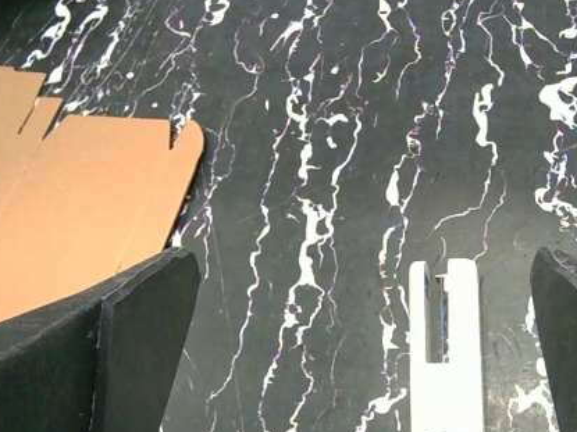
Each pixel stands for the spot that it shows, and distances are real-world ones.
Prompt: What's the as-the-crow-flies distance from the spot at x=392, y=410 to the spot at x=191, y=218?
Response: 8.0 in

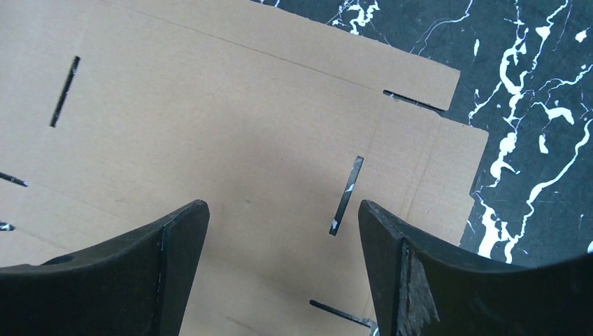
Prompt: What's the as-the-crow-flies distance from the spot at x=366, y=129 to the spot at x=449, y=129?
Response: 2.0 in

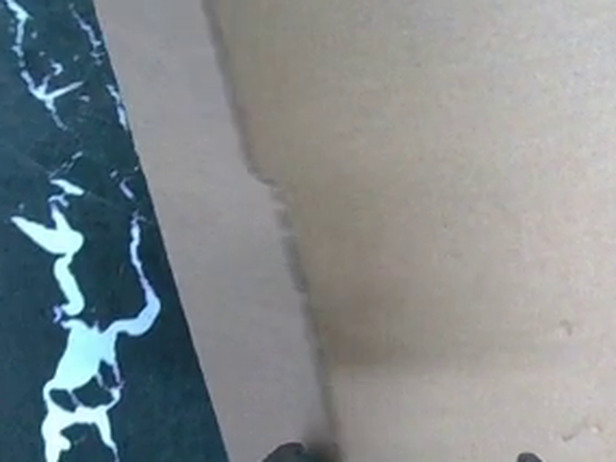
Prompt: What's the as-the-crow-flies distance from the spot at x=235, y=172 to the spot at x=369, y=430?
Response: 2.4 in

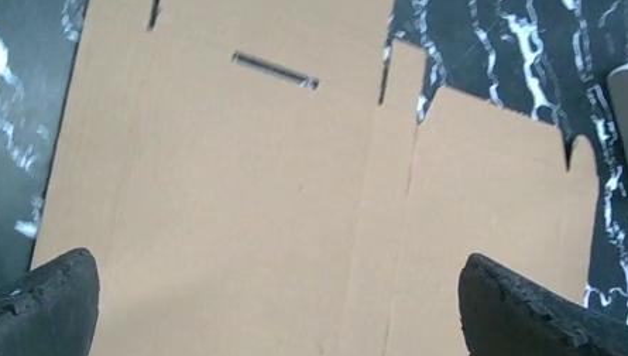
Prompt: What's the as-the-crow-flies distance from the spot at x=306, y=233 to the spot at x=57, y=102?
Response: 5.3 in

